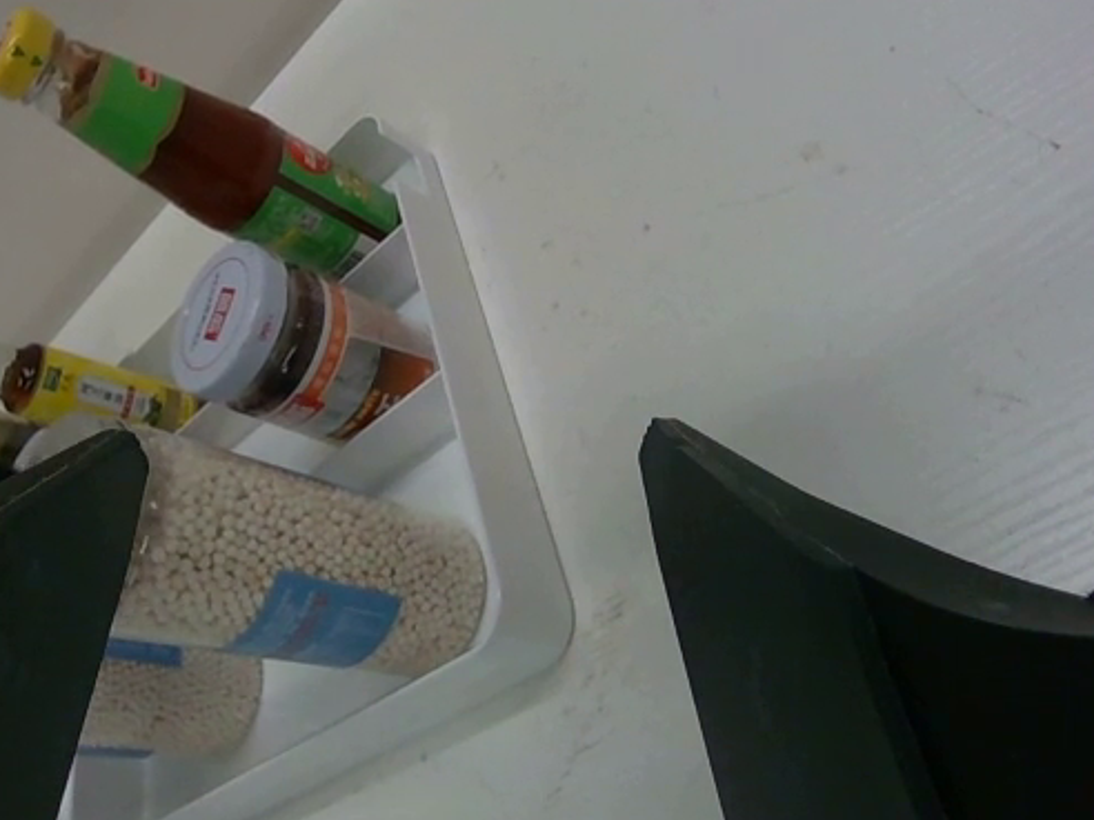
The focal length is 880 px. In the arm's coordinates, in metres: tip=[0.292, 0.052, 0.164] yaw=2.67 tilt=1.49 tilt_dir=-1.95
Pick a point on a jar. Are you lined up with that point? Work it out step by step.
Jar: pixel (285, 345)
Where the gripper would land if it went straight down: (801, 602)
Gap right in the picture ≈ -0.123 m
Gap up in the picture ≈ 0.101 m
Picture right, in the arm's axes = (cos(yaw), sin(yaw)) = (cos(2.67), sin(2.67)) = (-0.891, 0.454)
Picture up, in the arm's axes = (-sin(yaw), cos(yaw)) = (-0.454, -0.891)
Move = gap right * picture right + gap up * picture up = -0.123 * (-0.891, 0.454) + 0.101 * (-0.454, -0.891) = (0.064, -0.146) m
New position = tip + move = (0.292, 0.052) + (0.064, -0.146) = (0.356, -0.094) m
Length of the move = sqrt(0.064^2 + (-0.146)^2) = 0.159 m
Lined up (within 0.02 m)? 0.159 >= 0.02, so no
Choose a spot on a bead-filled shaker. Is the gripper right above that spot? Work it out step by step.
Bead-filled shaker: pixel (305, 570)
Where the gripper would land if it went straight down: (801, 602)
Gap right in the picture ≈ -0.103 m
Gap up in the picture ≈ 0.015 m
Picture right, in the arm's axes = (cos(yaw), sin(yaw)) = (cos(2.67), sin(2.67)) = (-0.891, 0.454)
Picture up, in the arm's axes = (-sin(yaw), cos(yaw)) = (-0.454, -0.891)
Move = gap right * picture right + gap up * picture up = -0.103 * (-0.891, 0.454) + 0.015 * (-0.454, -0.891) = (0.085, -0.060) m
New position = tip + move = (0.292, 0.052) + (0.085, -0.060) = (0.377, -0.008) m
Length of the move = sqrt(0.085^2 + (-0.060)^2) = 0.104 m
Lined up (within 0.02 m)? 0.104 >= 0.02, so no
